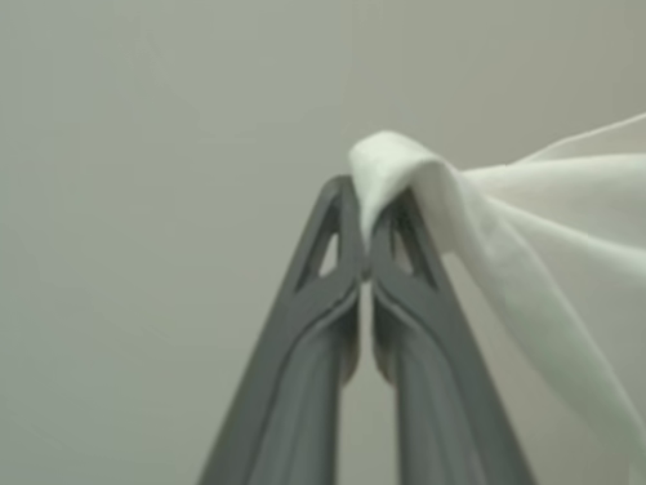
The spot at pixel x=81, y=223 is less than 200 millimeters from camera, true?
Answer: no
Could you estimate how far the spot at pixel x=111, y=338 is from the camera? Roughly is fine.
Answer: 483 millimeters
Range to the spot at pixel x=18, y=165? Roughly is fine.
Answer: 440 millimeters
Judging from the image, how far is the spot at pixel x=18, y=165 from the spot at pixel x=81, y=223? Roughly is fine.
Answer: 59 millimeters
